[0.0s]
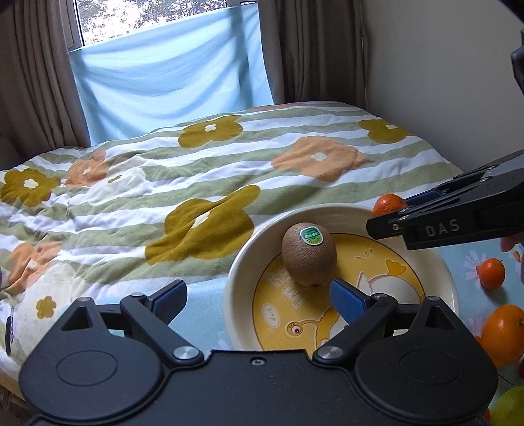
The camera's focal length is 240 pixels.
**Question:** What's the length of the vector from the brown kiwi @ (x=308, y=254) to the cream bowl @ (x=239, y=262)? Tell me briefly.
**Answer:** Measured in 3D, the distance from the brown kiwi @ (x=308, y=254) to the cream bowl @ (x=239, y=262) is 5.9cm.

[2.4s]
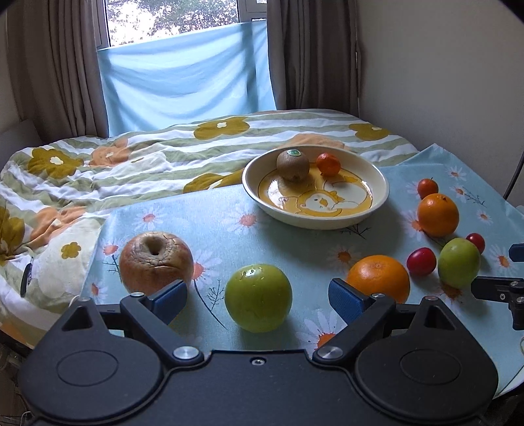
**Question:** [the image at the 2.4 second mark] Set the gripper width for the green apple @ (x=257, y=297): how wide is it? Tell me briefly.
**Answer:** Edge to edge, the green apple @ (x=257, y=297) spans 5.3cm.

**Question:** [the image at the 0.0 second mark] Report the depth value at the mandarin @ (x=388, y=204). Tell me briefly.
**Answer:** From the lens, the mandarin @ (x=388, y=204) is about 18.3cm away.

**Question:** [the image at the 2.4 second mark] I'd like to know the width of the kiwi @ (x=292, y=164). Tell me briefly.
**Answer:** Width-wise, the kiwi @ (x=292, y=164) comes in at 4.9cm.

